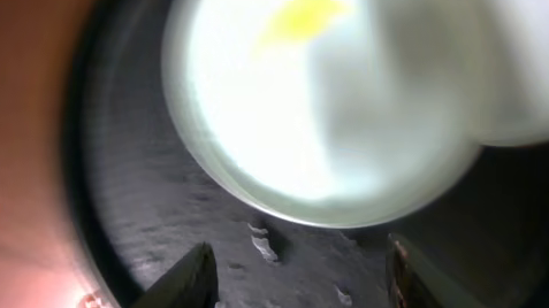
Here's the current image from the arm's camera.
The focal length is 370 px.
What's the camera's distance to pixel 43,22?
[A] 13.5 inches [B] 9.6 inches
[B] 9.6 inches
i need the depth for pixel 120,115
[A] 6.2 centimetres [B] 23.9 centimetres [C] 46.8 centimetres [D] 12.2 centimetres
[B] 23.9 centimetres
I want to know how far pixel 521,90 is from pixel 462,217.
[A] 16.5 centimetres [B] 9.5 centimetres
[B] 9.5 centimetres
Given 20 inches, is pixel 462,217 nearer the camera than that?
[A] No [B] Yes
[B] Yes
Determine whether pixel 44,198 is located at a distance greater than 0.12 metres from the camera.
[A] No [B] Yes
[B] Yes
